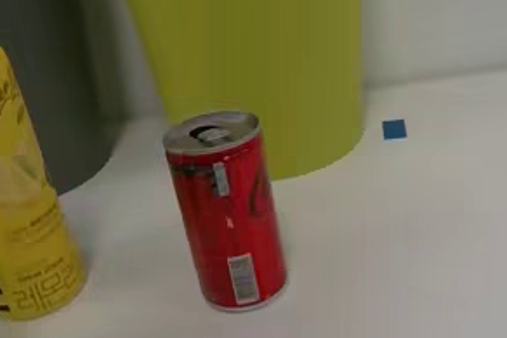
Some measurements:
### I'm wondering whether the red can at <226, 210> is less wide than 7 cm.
yes

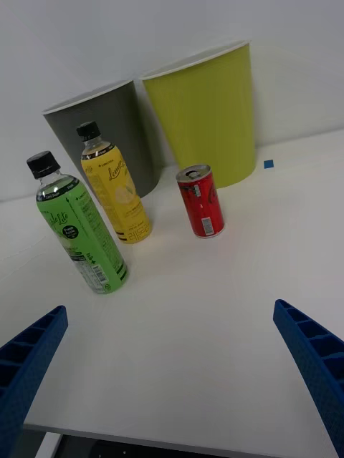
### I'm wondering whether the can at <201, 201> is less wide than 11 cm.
yes

